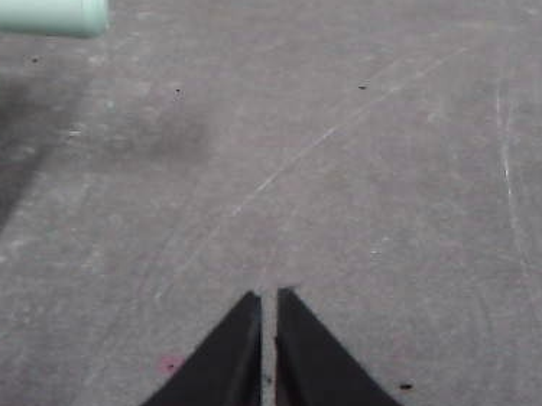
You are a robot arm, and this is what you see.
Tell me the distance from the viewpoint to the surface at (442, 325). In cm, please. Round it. 28cm
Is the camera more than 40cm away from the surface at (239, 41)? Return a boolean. True
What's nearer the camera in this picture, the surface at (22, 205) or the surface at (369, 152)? The surface at (22, 205)
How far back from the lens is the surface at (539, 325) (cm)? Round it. 29cm
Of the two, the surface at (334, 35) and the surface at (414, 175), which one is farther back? The surface at (334, 35)
